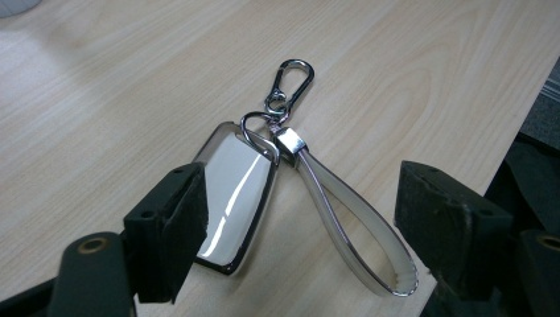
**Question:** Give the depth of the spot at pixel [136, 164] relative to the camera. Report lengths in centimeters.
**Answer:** It's about 14.6 cm away.

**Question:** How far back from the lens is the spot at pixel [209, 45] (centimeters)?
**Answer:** It's roughly 18.5 cm from the lens.

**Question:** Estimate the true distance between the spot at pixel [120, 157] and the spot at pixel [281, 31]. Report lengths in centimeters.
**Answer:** Just about 12.8 cm.

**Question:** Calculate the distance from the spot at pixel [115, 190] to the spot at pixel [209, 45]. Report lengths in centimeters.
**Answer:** Close to 10.6 cm.

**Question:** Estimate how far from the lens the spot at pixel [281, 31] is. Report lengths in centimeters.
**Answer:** Roughly 19.3 cm.

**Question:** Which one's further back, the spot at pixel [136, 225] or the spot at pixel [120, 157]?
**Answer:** The farther one is the spot at pixel [120, 157].

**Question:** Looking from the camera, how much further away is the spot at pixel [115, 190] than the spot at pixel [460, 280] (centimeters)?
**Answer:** by 7.0 cm

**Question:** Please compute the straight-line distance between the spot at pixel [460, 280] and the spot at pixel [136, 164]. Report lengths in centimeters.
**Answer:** That's roughly 14.2 cm.

